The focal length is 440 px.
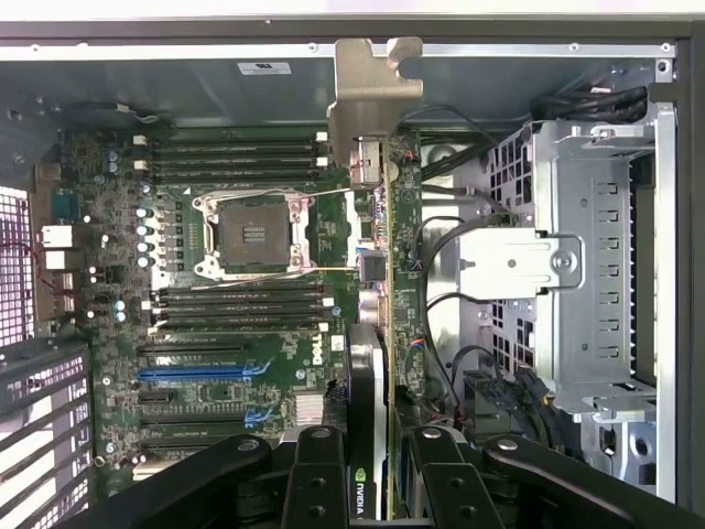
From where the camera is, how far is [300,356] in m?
0.373

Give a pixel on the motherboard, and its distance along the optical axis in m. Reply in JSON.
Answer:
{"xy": [231, 276], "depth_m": 0.367}

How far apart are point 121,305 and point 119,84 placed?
0.178m

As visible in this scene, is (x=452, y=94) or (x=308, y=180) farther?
(x=308, y=180)

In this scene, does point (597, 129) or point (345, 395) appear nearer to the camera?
point (345, 395)

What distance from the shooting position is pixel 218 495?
8.7 cm

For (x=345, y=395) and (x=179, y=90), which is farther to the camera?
(x=179, y=90)

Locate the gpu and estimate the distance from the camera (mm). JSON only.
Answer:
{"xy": [367, 397], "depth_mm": 135}

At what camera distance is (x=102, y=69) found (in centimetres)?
23.5

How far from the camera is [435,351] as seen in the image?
365 millimetres

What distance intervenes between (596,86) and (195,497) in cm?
32.8

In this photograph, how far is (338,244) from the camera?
0.371 meters

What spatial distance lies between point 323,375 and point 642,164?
0.289m

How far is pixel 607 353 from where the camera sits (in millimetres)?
302

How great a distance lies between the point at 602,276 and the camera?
0.300 metres

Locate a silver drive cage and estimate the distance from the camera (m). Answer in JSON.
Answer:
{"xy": [590, 276], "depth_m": 0.300}

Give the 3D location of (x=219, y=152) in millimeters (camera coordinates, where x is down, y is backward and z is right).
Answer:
(-98, -364, -111)

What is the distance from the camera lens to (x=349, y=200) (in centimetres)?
37.0

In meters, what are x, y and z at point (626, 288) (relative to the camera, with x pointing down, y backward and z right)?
(0.013, -0.301, 0.193)

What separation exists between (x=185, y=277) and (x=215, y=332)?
0.053 meters
